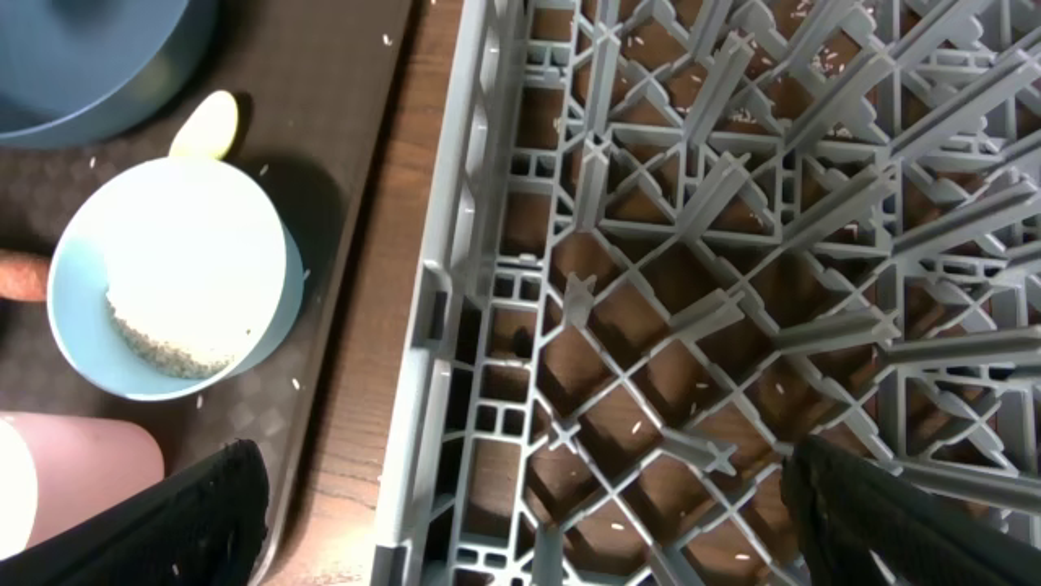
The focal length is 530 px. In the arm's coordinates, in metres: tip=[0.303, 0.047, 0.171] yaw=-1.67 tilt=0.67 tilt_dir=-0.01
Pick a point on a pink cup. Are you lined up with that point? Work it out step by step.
Pink cup: pixel (82, 463)
Where the gripper would land if lowered straight down: (541, 443)
Error right in the picture ~ -0.197 m
Error up in the picture ~ -0.010 m
Picture right, in the arm's axes = (cos(yaw), sin(yaw)) = (cos(-1.67), sin(-1.67)) = (-0.099, -0.995)
Picture up, in the arm's axes = (-sin(yaw), cos(yaw)) = (0.995, -0.099)
Move = error right * picture right + error up * picture up = -0.197 * (-0.099, -0.995) + (-0.010) * (0.995, -0.099) = (0.010, 0.197) m
Goal = tip + move = (0.303, 0.047) + (0.010, 0.197) = (0.313, 0.244) m
Distance to move = sqrt(0.010**2 + 0.197**2) = 0.197 m
Lined up (within 0.02 m)? 0.197 >= 0.02, so no
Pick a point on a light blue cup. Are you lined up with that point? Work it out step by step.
Light blue cup: pixel (182, 197)
Where the gripper would land if lowered straight down: (541, 443)
Error right in the picture ~ -0.186 m
Error up in the picture ~ 0.121 m
Picture right, in the arm's axes = (cos(yaw), sin(yaw)) = (cos(-1.67), sin(-1.67)) = (-0.099, -0.995)
Picture up, in the arm's axes = (-sin(yaw), cos(yaw)) = (0.995, -0.099)
Move = error right * picture right + error up * picture up = -0.186 * (-0.099, -0.995) + 0.121 * (0.995, -0.099) = (0.139, 0.173) m
Goal = tip + move = (0.303, 0.047) + (0.139, 0.173) = (0.442, 0.220) m
Distance to move = sqrt(0.139**2 + 0.173**2) = 0.222 m
Lined up (within 0.02 m)? 0.222 >= 0.02, so no
